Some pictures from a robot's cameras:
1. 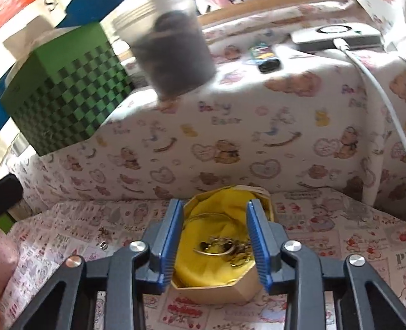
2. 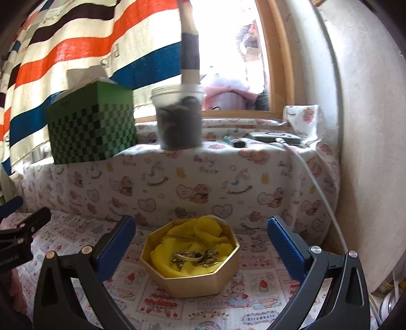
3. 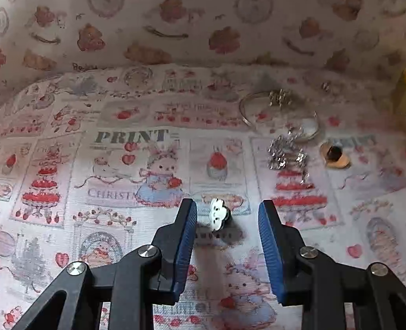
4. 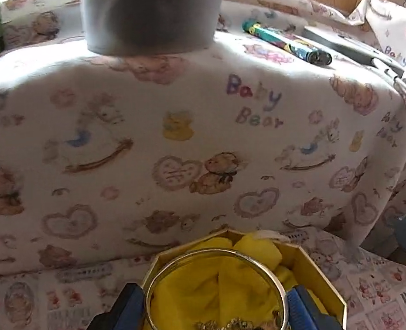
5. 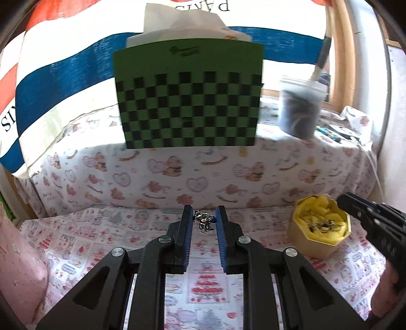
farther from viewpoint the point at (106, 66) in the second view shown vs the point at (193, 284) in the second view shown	The point at (106, 66) in the second view shown.
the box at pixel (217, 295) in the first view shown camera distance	161 millimetres.
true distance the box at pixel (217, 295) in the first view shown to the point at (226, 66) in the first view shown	233 millimetres.
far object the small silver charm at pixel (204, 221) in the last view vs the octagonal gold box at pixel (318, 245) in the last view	The octagonal gold box.
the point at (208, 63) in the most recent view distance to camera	136 millimetres.
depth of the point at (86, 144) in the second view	209 millimetres.
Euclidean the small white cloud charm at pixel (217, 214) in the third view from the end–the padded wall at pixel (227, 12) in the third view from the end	169 millimetres.
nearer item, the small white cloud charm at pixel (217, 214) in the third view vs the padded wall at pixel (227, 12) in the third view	The small white cloud charm.
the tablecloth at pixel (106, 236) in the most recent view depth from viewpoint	221 millimetres.
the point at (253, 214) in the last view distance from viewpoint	275 millimetres.
